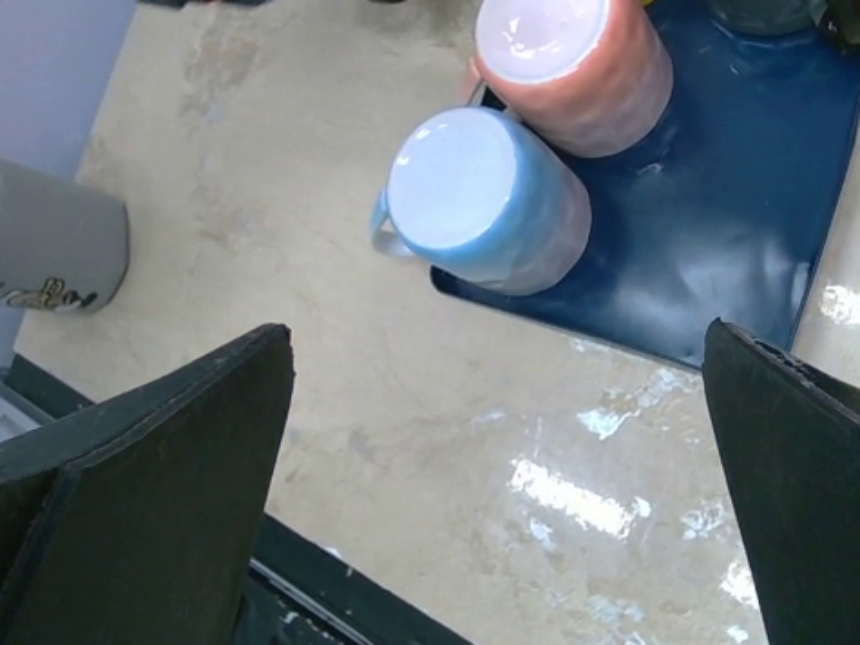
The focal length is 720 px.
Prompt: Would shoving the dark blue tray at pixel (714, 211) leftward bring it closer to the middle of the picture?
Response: yes

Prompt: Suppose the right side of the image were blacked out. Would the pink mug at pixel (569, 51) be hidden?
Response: yes

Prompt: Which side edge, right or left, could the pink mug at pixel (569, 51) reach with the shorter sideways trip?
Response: right

